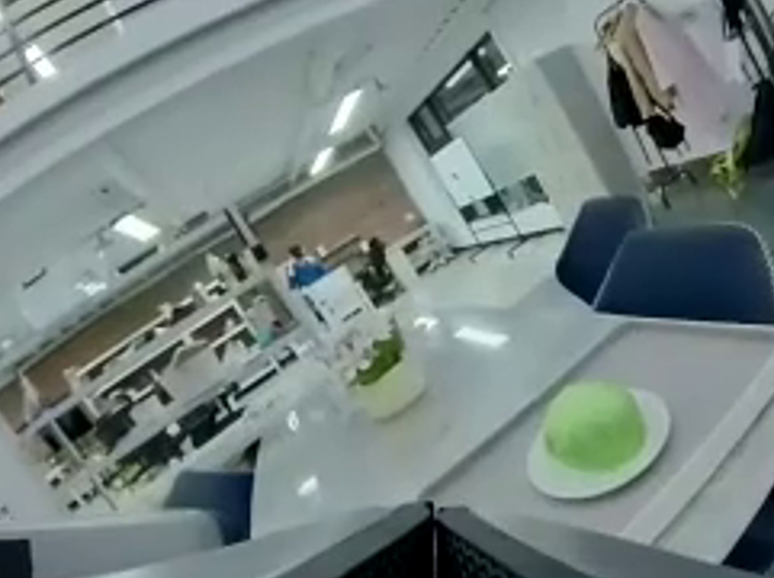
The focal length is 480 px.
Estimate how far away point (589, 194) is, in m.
4.557
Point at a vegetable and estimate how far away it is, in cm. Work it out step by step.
Pixel: (598, 425)
Endpoints: (544, 425), (647, 425)
Span in the image = 647 - 544 = 103 px
Real span ≈ 9.9 cm
Distance from the camera = focal length * real span / span in the image = 480 * 9.9 / 103 = 46.1 cm
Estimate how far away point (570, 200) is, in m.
4.854
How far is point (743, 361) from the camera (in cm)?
45.4
